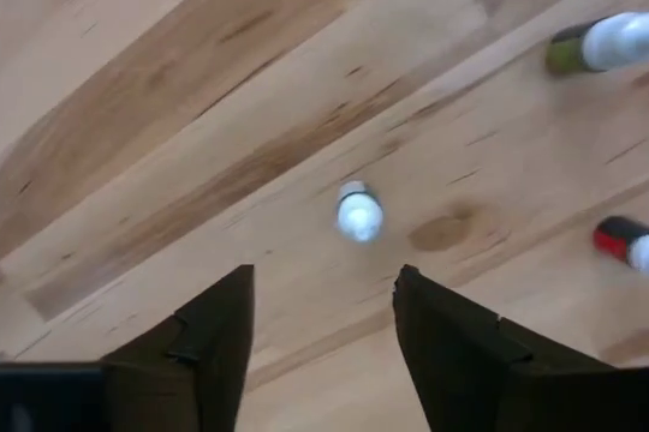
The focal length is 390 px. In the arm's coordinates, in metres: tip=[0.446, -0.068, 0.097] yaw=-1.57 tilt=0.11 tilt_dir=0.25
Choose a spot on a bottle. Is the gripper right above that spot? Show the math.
Bottle: pixel (359, 210)
Going straight down, the gripper lands at: (321, 215)
Error right in the picture: about 0.013 m
Error up in the picture: about 0.012 m
Picture right, in the arm's axes = (cos(yaw), sin(yaw)) = (cos(-1.57), sin(-1.57)) = (0.001, -1.000)
Picture up, in the arm's axes = (-sin(yaw), cos(yaw)) = (1.000, 0.001)
Move = error right * picture right + error up * picture up = 0.013 * (0.001, -1.000) + 0.012 * (1.000, 0.001) = (0.012, -0.013) m
Target = tip + move = (0.446, -0.068) + (0.012, -0.013) = (0.458, -0.081) m
Distance to move = sqrt(0.012^2 + (-0.013)^2) = 0.018 m
Lined up (within 0.02 m)? 0.018 < 0.02, so yes
